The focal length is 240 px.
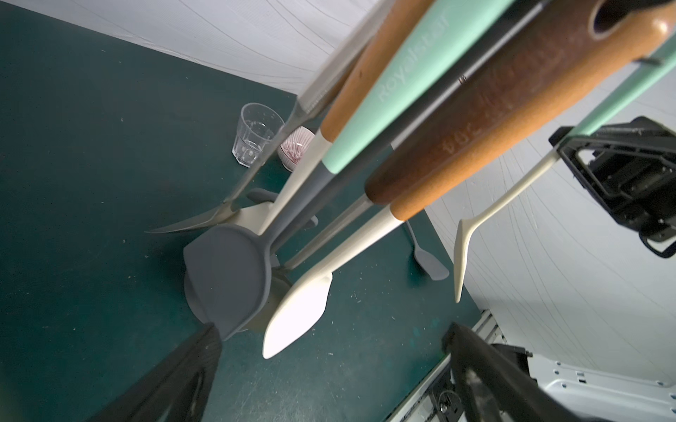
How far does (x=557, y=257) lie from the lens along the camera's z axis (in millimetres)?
603

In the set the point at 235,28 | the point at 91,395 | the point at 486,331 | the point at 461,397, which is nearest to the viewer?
the point at 461,397

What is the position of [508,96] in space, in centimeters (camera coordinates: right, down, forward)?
(5.9, -3.4, 8.0)

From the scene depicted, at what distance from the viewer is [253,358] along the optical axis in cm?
31.6

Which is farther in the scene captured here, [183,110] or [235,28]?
[235,28]

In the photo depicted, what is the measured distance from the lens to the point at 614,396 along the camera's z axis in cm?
35.1

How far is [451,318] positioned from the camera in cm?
59.9

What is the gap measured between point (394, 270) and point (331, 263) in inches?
15.77

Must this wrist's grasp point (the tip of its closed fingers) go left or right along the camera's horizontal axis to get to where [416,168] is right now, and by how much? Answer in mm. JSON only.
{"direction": "right", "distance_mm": 38}

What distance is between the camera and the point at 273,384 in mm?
315

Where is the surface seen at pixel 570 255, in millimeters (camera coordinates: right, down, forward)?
(587, 120, 585)

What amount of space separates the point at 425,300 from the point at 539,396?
1.866 feet

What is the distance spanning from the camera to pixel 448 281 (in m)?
0.67

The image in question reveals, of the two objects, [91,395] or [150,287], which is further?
[150,287]

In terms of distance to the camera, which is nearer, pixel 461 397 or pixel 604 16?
pixel 604 16

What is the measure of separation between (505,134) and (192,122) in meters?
0.49

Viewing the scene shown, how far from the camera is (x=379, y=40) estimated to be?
0.10m

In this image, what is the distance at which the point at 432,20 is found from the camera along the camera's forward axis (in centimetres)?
7.9

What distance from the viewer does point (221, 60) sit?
1.782 feet

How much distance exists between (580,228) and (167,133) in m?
0.91

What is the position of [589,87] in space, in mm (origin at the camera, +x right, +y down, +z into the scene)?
(82, -35, 75)

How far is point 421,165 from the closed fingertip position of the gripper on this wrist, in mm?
78

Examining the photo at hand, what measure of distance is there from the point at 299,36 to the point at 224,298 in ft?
1.91

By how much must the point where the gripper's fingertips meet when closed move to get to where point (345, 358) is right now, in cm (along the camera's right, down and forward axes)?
(1.9, 18.8, 29.5)

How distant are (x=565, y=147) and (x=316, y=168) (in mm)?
220

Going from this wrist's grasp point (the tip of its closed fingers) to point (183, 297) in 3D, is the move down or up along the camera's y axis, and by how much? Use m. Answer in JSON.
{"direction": "down", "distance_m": 0.063}

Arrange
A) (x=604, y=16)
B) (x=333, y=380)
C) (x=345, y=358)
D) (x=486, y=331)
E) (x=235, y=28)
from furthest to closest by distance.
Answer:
(x=486, y=331)
(x=235, y=28)
(x=345, y=358)
(x=333, y=380)
(x=604, y=16)
